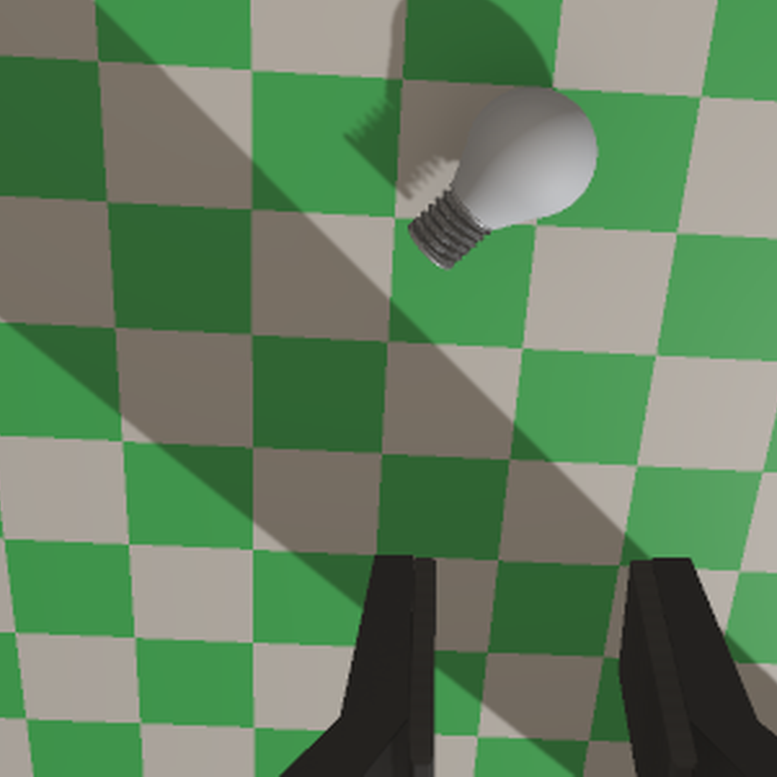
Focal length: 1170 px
Operator: is it lined up with the bulb at (509, 171) within 30 mm or not
Yes or no?
Robot: Yes.
Operator: is it lined up with the spot at pixel (145, 512) within 44 mm or not
Yes or no?
Robot: No.
Operator: How big is the sideways gap from the hand to the spot at pixel (194, 703), and which way?
Robot: 69 mm to the left.
Operator: Vertically, in the gripper's view, how far is the spot at pixel (194, 703) from the jaws' center line?
Robot: 138 mm down.
Operator: How far should I advance the hand so its fingertips are level with the bulb at (509, 171)?
Robot: 94 mm.
